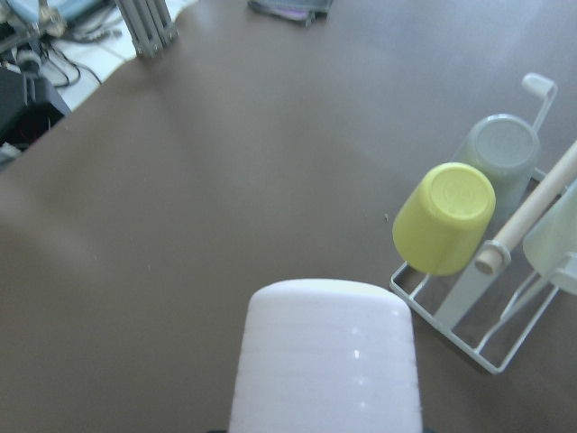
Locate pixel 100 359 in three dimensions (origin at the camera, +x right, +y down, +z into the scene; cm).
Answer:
(-19.9, 14.9, 44.3)

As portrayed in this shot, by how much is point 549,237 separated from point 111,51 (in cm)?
83.7

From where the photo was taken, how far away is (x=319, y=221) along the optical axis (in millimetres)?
504

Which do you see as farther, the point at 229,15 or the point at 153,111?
the point at 229,15

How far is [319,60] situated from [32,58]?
56.8 cm

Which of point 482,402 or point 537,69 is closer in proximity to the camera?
point 482,402

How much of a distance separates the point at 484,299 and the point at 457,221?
6.46 inches

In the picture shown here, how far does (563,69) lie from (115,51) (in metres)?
0.783

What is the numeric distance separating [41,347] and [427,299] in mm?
419

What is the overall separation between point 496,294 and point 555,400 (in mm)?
108

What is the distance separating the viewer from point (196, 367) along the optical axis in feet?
1.416

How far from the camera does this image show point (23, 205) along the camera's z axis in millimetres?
548

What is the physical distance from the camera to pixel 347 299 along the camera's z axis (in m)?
0.120

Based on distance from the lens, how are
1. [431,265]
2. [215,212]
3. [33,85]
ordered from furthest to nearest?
[33,85] → [215,212] → [431,265]

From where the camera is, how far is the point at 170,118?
60.1cm

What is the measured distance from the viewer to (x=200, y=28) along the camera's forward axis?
2.268ft

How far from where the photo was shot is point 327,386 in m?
0.103

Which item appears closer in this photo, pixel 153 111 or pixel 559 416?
pixel 559 416

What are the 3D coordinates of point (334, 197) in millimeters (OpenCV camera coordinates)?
(56, -27, 519)

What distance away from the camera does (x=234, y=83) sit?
627mm

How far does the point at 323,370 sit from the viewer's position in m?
0.106

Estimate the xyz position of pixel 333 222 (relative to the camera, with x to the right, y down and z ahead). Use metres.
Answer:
(0.053, 0.004, 0.502)

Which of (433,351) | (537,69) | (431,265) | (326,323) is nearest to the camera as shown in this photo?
(326,323)
